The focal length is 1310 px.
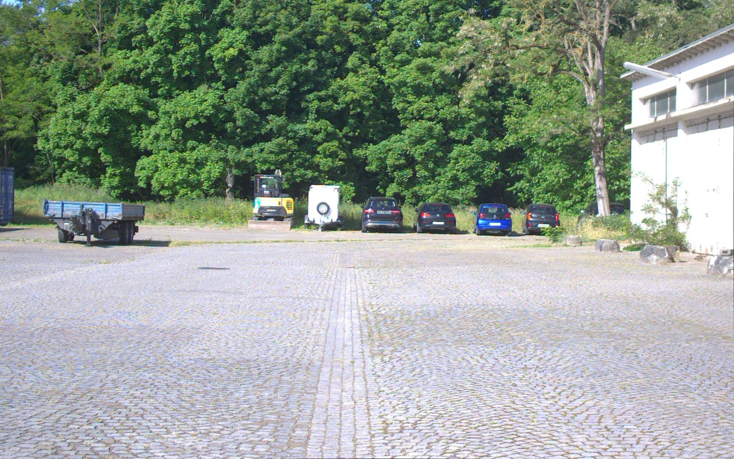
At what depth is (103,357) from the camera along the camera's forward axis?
1229 centimetres

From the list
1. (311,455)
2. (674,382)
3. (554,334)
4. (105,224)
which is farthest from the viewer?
(105,224)

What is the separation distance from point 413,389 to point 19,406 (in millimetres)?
3182

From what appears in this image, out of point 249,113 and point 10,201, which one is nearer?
point 10,201

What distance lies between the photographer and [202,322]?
16.0 meters

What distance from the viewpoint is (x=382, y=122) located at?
74.1 m

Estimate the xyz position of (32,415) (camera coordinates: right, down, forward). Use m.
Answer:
(-2.28, 1.30, 8.99)

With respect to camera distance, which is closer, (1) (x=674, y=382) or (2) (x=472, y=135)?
(1) (x=674, y=382)

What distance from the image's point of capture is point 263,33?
7244 centimetres

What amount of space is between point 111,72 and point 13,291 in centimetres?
5658

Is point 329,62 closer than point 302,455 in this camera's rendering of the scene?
No

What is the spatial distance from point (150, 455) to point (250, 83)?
64552 mm

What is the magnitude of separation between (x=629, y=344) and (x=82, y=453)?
7.35 m

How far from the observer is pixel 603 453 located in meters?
7.94

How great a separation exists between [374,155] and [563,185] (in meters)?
10.7

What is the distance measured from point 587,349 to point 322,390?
3593mm

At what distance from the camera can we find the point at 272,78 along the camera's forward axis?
7159cm

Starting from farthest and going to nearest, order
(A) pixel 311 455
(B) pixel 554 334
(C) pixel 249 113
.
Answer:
(C) pixel 249 113 > (B) pixel 554 334 > (A) pixel 311 455

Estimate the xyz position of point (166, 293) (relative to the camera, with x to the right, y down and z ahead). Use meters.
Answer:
(-3.10, 1.06, 20.45)

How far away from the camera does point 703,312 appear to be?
17.4m

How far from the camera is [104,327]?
49.4 feet

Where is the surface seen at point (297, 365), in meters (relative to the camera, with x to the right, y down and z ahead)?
(-0.63, 1.30, 12.21)

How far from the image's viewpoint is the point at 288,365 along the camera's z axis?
1219 cm
